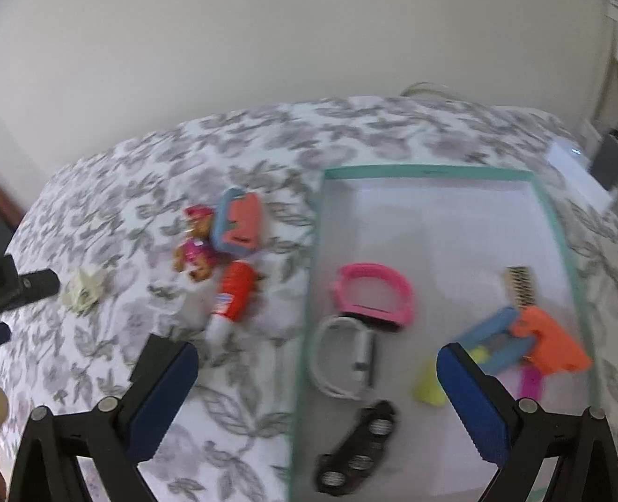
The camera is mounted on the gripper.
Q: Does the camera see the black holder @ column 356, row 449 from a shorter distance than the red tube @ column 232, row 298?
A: Yes.
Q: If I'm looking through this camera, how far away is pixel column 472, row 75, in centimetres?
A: Looks like 35.4 centimetres.
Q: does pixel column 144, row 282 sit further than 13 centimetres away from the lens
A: Yes.
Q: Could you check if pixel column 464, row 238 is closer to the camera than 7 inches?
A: No.
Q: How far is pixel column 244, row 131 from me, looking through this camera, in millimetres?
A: It's 406 millimetres away.
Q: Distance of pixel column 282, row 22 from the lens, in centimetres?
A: That's 34.7 centimetres.
